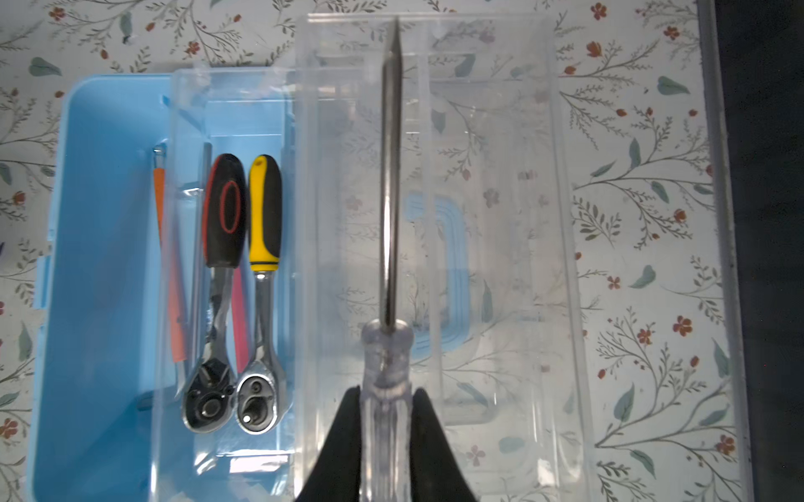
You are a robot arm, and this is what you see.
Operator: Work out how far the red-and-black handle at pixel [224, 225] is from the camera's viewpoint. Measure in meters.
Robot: 0.162 m
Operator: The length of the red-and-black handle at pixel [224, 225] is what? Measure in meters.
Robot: 0.066 m
